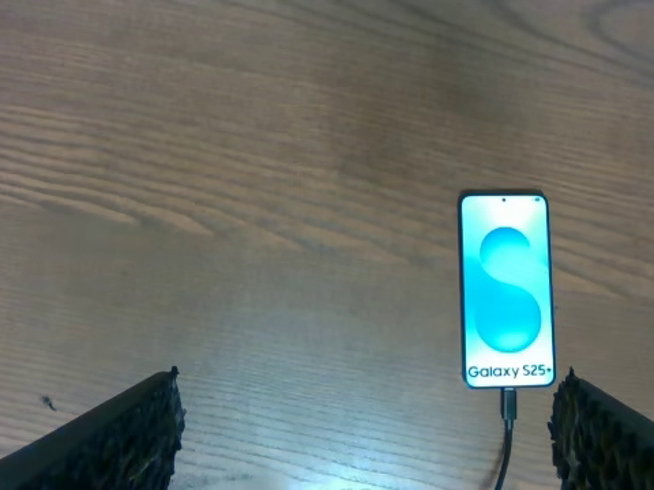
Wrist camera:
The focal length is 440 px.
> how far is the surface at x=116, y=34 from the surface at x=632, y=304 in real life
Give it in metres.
0.493
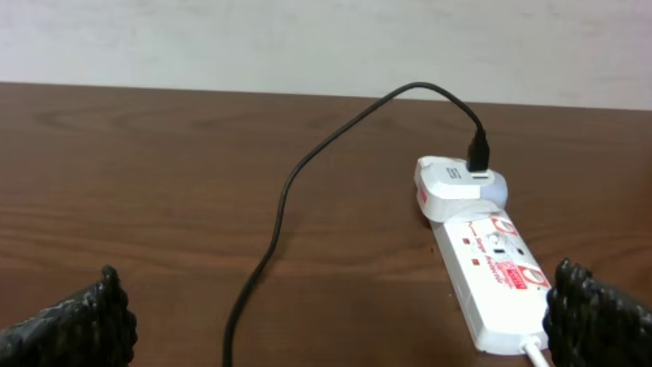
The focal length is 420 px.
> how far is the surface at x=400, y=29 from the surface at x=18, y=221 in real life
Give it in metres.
0.476
